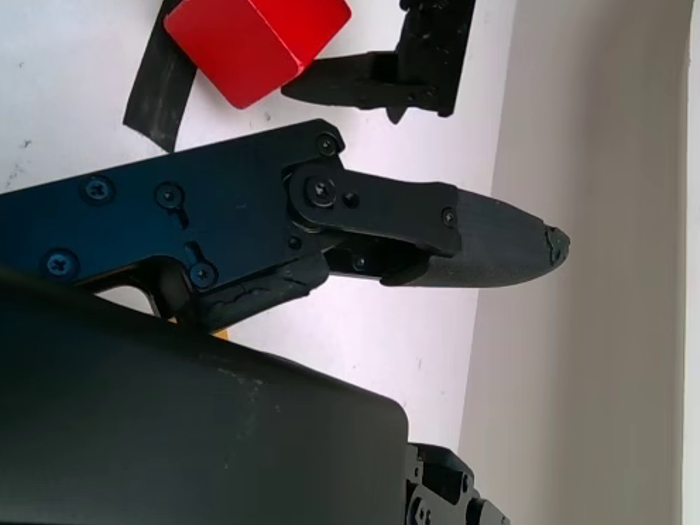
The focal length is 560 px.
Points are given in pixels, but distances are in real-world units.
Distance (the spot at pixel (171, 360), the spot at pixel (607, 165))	75.4 cm
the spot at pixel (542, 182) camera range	74.0 cm
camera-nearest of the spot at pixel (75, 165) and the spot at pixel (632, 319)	the spot at pixel (75, 165)
